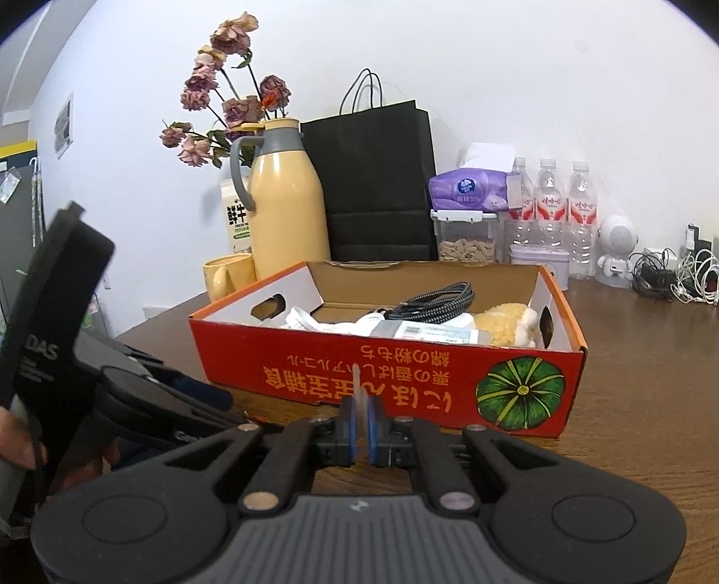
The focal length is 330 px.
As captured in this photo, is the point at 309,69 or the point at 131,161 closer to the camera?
the point at 309,69

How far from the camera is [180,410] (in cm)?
13.3

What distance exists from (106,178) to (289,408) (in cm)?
153.9

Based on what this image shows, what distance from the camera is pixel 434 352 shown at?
0.205 metres

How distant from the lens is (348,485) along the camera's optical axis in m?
0.191

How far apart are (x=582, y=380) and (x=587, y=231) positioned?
0.388 meters

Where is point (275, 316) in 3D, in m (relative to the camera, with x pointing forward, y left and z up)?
(0.401, 0.105, 0.011)

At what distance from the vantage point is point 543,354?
0.583ft

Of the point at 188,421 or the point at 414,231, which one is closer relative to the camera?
the point at 188,421

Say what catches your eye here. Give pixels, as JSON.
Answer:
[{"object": "pale strip", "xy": [356, 382]}]

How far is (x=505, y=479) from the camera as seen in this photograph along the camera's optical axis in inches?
2.37

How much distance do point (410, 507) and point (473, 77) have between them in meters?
0.719

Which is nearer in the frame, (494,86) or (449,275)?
(449,275)

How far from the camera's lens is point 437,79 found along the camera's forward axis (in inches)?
20.86

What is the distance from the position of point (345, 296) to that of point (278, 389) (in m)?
0.228

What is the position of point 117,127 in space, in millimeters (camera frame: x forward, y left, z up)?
(939, 1026, 833)

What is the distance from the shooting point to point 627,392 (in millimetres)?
225

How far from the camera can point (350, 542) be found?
0.148 feet
